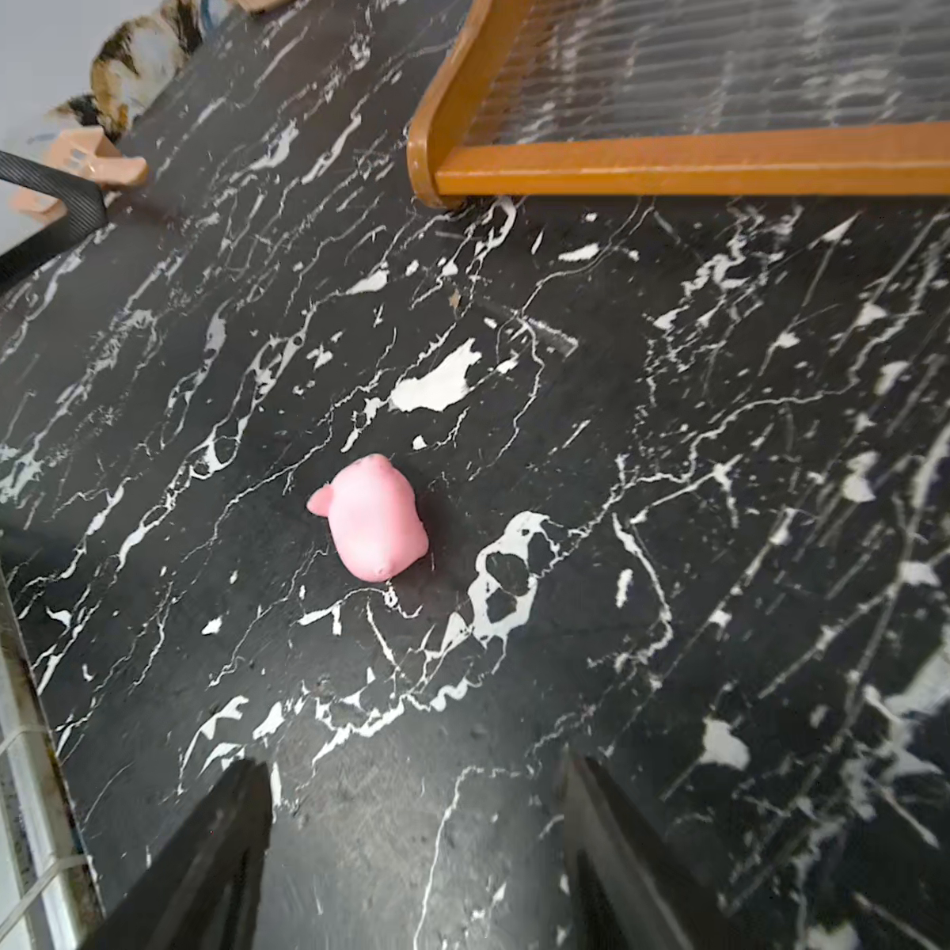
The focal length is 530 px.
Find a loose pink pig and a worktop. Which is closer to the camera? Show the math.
Loose pink pig: pixel (374, 519), depth ≈ 17.7 cm
Worktop: pixel (830, 510), depth ≈ 14.4 cm
Depths: 14.4 < 17.7
Closer: worktop
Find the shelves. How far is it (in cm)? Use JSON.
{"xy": [746, 157], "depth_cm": 17.0}
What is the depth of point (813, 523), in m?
0.144
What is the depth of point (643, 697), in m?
0.145
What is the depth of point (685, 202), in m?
0.200
